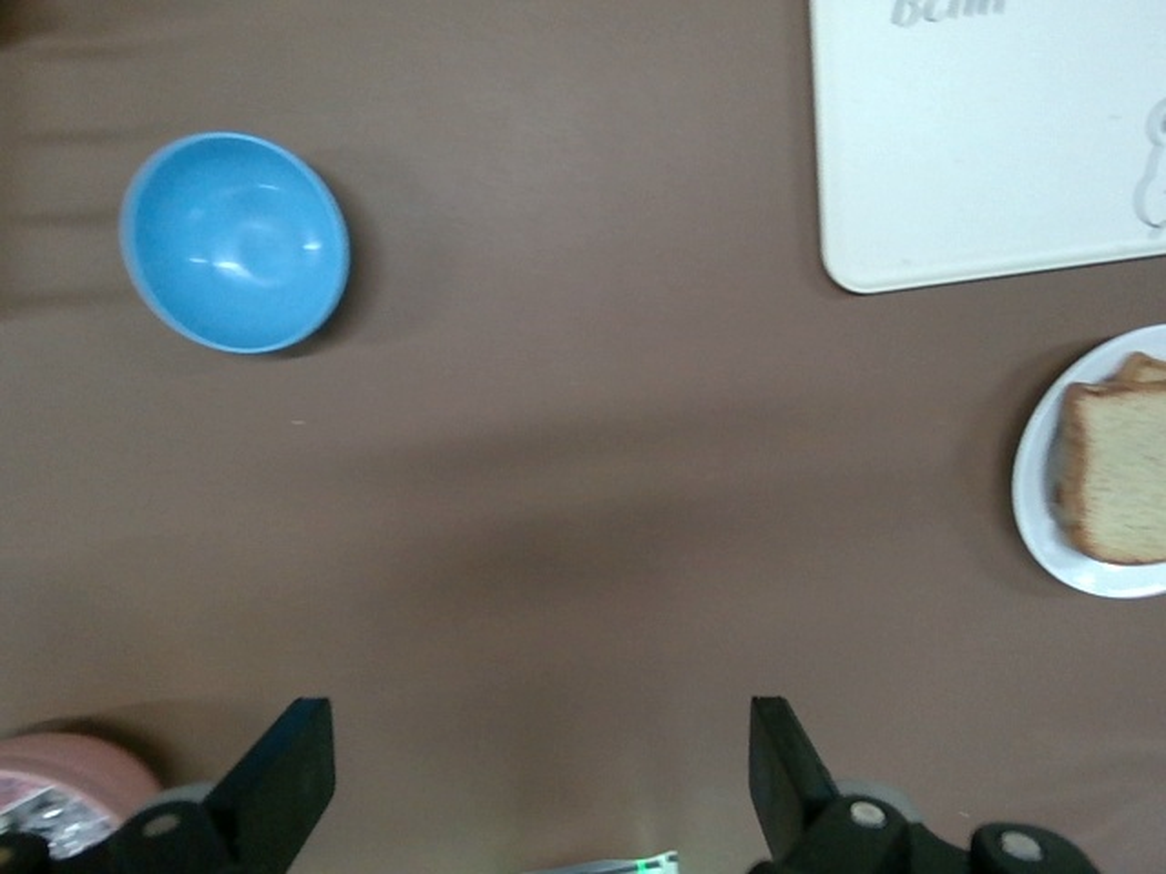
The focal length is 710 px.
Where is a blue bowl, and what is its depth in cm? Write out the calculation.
Position in the image: (232, 228)
Edges: (235, 133), (235, 350)
Size in pixels = 350 - 133 = 217 px
Physical size ≈ 13.5 cm
Distance from the camera = focal length × physical size / size in pixels = 710 × 13.5 / 217 = 44.2 cm
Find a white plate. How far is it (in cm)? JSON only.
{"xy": [1033, 477], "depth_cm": 55.8}
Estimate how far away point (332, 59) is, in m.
0.469
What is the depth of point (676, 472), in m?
0.553
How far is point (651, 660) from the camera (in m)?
0.589
